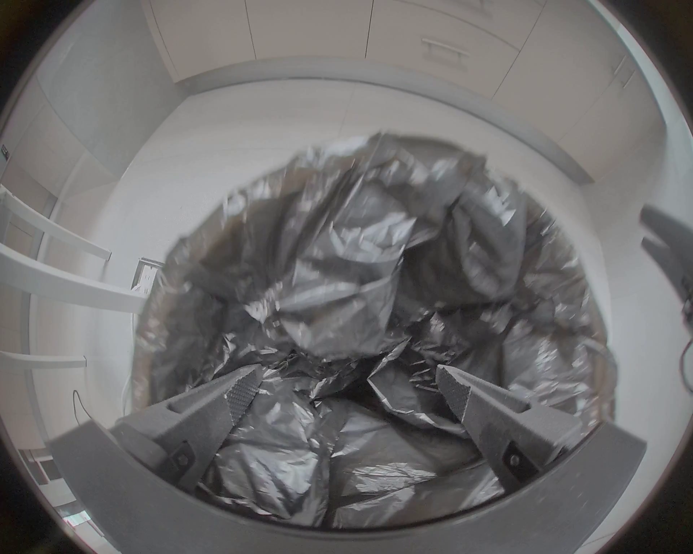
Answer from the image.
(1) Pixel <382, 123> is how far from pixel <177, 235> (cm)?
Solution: 57.8 cm
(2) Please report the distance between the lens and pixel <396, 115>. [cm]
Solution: 43.8 cm
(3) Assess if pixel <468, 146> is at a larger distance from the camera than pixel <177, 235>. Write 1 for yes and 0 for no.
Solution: 1
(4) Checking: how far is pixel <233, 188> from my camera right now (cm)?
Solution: 33.9 cm
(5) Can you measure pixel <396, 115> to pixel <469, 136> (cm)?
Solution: 25.4 cm
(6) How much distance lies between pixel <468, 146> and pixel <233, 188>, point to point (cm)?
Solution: 65.5 cm
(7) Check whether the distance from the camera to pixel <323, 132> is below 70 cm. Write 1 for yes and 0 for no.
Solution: 1
